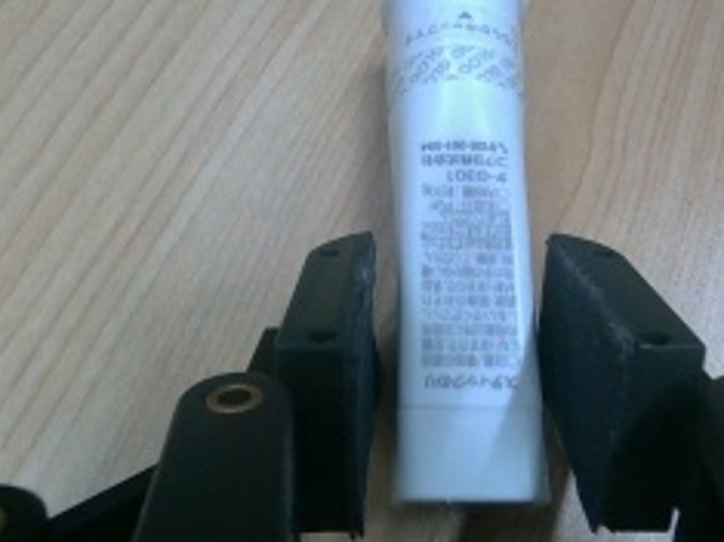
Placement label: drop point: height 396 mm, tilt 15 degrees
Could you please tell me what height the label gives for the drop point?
The label gives a height of 396 mm.
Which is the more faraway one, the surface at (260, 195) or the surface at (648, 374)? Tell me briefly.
The surface at (260, 195) is the farther one.
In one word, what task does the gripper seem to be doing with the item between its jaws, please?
Grasping
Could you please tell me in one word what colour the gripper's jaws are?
Black
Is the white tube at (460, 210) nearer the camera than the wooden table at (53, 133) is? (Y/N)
Y.
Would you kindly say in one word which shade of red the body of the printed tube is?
White
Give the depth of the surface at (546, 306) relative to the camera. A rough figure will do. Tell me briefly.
Estimated at 93 mm.
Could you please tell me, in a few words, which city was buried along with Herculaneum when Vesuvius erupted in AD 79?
The Roman city of Pompeii
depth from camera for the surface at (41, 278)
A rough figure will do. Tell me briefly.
The depth is 120 mm.
